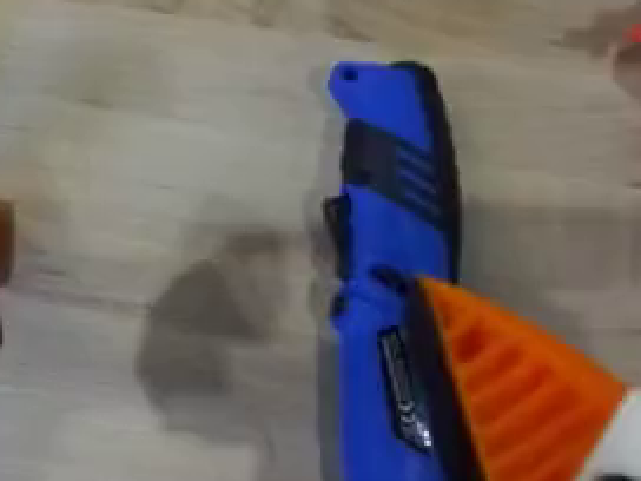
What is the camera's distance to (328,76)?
1.262 feet

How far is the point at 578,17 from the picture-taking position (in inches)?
15.36

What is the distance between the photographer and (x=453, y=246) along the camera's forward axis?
354 millimetres

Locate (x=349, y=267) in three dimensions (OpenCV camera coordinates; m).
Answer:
(0.011, 0.011, 0.350)

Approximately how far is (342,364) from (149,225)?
0.106m

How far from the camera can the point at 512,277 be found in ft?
1.265

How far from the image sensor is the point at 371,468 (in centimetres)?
34.0

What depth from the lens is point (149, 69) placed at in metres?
0.381

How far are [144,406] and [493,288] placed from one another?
161mm

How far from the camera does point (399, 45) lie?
1.268ft

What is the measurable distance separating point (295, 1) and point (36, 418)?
0.720 ft

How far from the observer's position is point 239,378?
0.379m

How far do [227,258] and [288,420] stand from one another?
0.077m

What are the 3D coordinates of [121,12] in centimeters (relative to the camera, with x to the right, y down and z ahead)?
(-9.0, -10.2, 38.2)

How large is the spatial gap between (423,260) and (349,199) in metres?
0.038

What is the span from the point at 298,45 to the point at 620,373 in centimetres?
19.8

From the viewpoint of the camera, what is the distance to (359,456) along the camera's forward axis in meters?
0.343

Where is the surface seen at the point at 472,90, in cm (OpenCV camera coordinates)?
(6.4, -6.4, 38.7)
